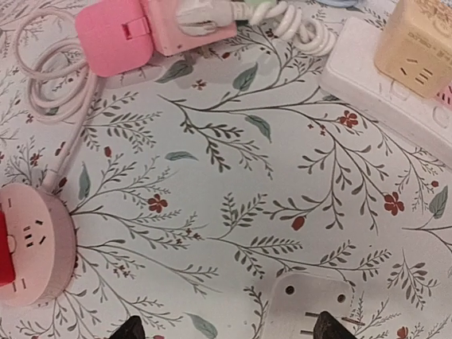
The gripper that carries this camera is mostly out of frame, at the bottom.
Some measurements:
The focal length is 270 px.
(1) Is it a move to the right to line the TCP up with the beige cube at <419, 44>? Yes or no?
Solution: yes
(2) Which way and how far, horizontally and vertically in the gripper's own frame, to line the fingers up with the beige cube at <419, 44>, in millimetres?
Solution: right: 123 mm, then up: 119 mm
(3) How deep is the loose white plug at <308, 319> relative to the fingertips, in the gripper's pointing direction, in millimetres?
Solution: 44 mm
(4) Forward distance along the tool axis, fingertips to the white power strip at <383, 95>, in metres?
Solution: 0.120 m
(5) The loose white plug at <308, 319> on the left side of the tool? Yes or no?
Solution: no
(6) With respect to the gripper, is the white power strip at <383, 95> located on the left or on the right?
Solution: right
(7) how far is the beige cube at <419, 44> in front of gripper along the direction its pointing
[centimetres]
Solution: 8.9 cm
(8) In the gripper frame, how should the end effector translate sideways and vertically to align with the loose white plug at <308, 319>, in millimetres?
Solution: right: 52 mm, then down: 54 mm
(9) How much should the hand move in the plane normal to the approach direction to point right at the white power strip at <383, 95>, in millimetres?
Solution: right: 117 mm, then up: 79 mm
